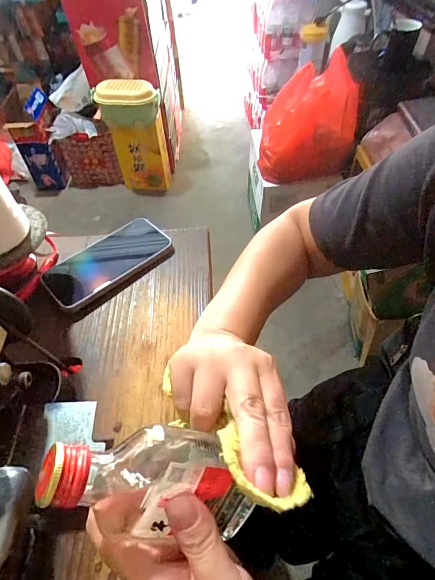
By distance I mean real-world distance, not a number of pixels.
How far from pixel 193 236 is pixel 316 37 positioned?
56.28 inches

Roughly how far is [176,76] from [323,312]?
62.98 inches

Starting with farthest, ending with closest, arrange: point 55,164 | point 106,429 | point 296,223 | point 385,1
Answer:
point 55,164
point 385,1
point 296,223
point 106,429

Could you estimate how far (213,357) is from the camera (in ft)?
0.833

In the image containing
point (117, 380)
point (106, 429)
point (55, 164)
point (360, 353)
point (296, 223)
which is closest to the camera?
point (106, 429)

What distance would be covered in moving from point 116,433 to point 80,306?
0.494ft

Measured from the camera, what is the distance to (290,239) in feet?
1.380

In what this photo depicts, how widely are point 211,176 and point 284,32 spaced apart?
0.678m

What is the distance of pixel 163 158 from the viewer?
167.9cm

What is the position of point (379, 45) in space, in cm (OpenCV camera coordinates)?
(54.5, -82.4, 118.4)

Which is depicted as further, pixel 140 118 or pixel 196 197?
pixel 196 197

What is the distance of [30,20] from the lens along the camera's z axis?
4.705 ft

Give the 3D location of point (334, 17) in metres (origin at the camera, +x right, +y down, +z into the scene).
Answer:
(0.471, -1.094, 1.414)

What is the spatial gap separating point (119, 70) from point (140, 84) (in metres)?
0.130

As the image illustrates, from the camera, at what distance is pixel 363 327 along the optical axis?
1.017 metres

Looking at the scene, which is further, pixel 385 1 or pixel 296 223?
pixel 385 1

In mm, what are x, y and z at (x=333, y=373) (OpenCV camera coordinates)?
(358, 259, 1088)

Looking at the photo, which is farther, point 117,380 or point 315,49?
point 315,49

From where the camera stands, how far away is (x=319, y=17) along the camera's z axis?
1.418m

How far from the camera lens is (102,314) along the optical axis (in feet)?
1.300

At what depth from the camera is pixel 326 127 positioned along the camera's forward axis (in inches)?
42.87

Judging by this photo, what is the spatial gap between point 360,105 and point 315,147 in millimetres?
182

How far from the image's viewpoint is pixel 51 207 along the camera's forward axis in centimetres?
163.4
